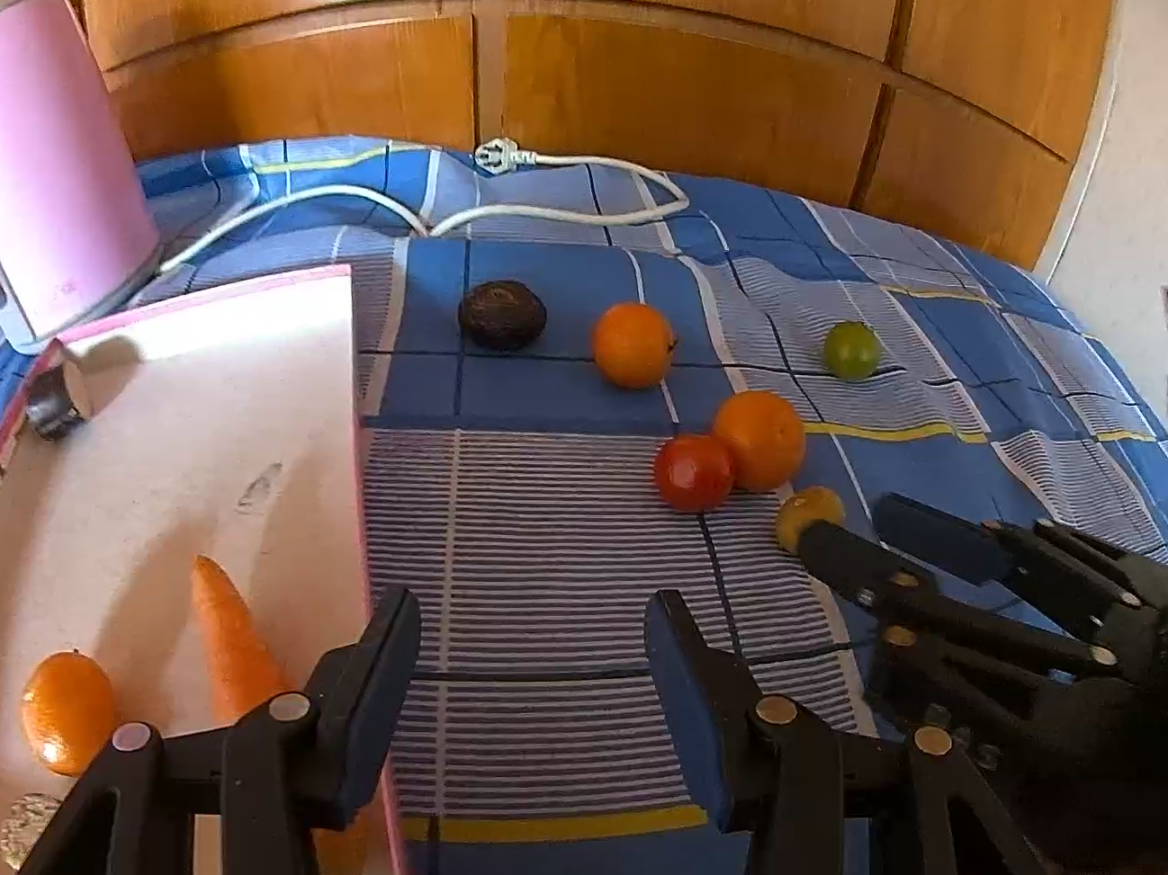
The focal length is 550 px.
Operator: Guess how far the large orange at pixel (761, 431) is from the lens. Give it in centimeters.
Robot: 19.7 cm
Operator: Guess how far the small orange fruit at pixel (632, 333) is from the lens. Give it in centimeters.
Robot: 23.2 cm
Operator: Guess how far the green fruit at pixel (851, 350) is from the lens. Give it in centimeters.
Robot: 25.6 cm
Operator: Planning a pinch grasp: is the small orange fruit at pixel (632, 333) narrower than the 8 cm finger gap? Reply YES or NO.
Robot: YES
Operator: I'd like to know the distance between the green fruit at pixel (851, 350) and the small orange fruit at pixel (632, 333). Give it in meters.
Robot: 0.130 m
